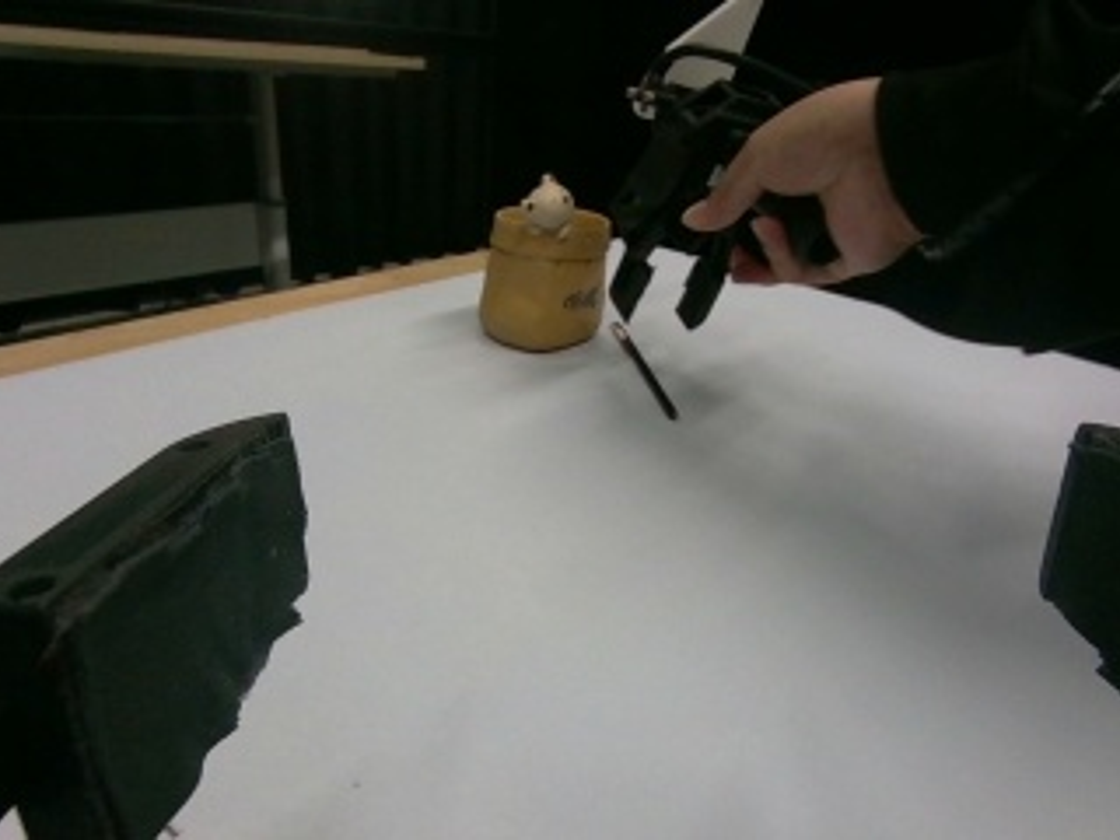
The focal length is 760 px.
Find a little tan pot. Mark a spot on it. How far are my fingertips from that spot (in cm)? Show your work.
Where the fingertips would meet: at (666, 471), depth ≈ 11.4 cm
Little tan pot: at (540, 278), depth ≈ 46.5 cm
Ahead = object depth - fingertip depth = 46.5 - 11.4 = 35.1 cm
Right of the fingertips ≈ -4.7 cm
Down from the fingertips ≈ -9.5 cm
Distance = √(ahead² + right² + down²) = √(35.1² + (-4.7)² + (-9.5)²) = 36.7 cm
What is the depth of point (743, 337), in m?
0.557
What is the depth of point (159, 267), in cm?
168.9
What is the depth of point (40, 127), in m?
1.607
